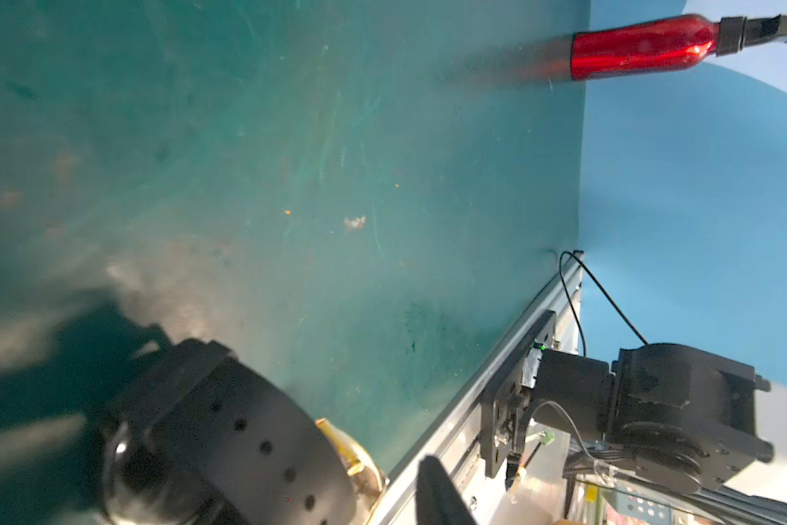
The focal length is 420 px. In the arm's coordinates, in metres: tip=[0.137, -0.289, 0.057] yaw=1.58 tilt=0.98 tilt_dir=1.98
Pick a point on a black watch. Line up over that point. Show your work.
Black watch: pixel (254, 443)
Going straight down, the gripper lands at: (344, 451)
Error right in the picture: about -0.019 m
Error up in the picture: about 0.009 m
Picture right, in the arm's axes = (cos(yaw), sin(yaw)) = (cos(1.58), sin(1.58)) = (-0.009, 1.000)
Picture up, in the arm's axes = (-sin(yaw), cos(yaw)) = (-1.000, -0.009)
Move = error right * picture right + error up * picture up = -0.019 * (-0.009, 1.000) + 0.009 * (-1.000, -0.009) = (-0.009, -0.019) m
Goal = tip + move = (0.137, -0.289) + (-0.009, -0.019) = (0.128, -0.308) m
Length of the move = sqrt((-0.009)^2 + (-0.019)^2) = 0.021 m
Lined up already (within 0.02 m)? 0.021 >= 0.02, so no
